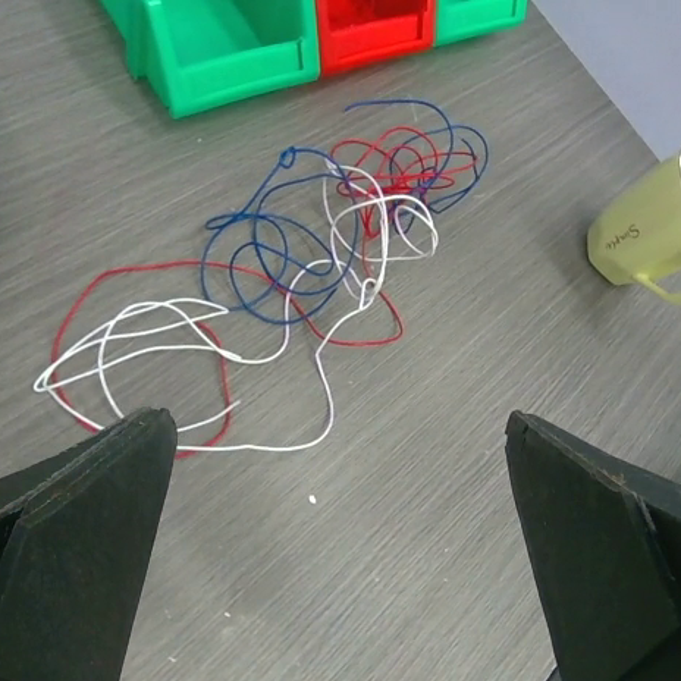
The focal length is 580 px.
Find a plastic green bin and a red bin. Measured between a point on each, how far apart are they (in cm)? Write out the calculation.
Plastic green bin: at (212, 35), depth ~ 43.6 cm
Red bin: at (361, 33), depth ~ 43.4 cm
Offset across the image ~ 11.4 cm
Depth offset = 43.6 - 43.4 = 0.2 cm
Straight-line distance = sqrt(offset across the image**2 + depth offset**2) = sqrt(11.4**2 + 0.2**2) = 11.4 cm
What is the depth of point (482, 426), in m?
0.42
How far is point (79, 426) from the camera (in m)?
0.32
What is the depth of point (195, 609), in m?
0.31
